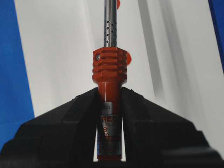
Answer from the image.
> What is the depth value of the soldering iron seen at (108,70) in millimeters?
149 millimeters.
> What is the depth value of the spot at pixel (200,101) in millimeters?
259 millimeters.
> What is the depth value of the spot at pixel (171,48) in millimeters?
264 millimeters.
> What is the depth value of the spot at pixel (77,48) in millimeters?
267 millimeters.
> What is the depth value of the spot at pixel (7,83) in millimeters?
274 millimeters.
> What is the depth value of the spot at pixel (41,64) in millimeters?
268 millimeters.
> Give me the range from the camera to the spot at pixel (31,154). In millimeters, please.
66 millimeters.
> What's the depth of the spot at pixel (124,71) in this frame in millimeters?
154 millimeters.
